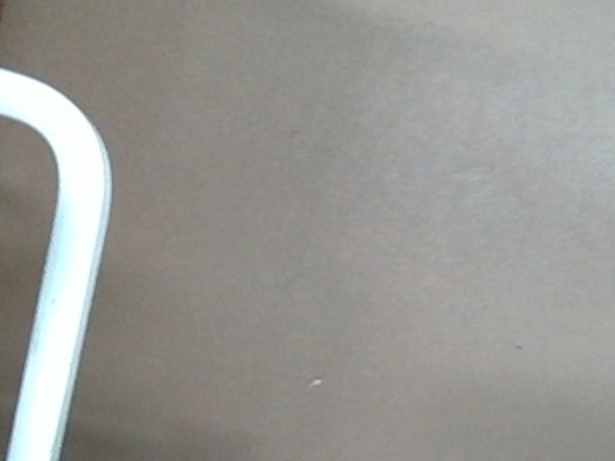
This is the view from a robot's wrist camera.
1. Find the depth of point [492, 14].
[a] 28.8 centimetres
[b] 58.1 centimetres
a
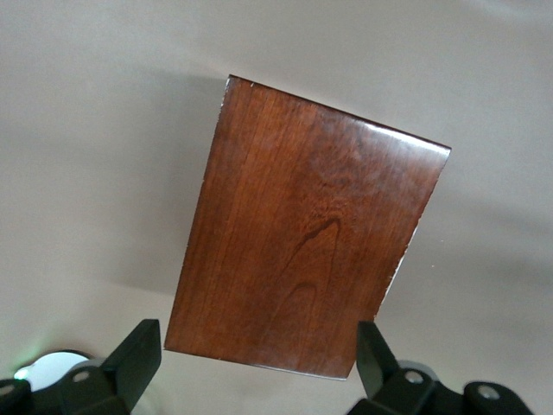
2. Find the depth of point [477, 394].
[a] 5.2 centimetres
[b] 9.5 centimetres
b
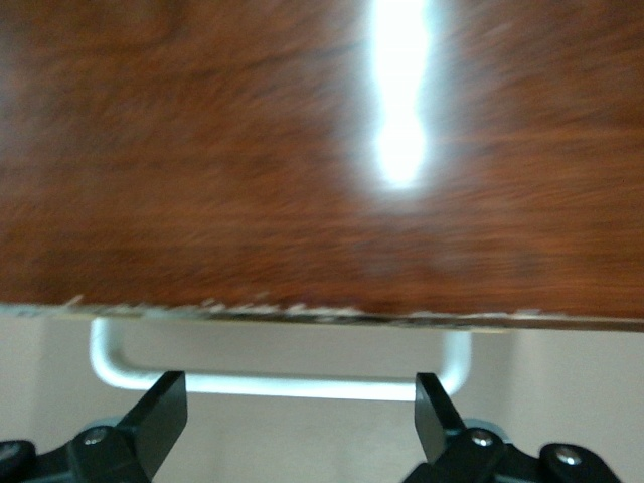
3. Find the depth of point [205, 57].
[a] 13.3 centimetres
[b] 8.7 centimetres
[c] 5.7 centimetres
a
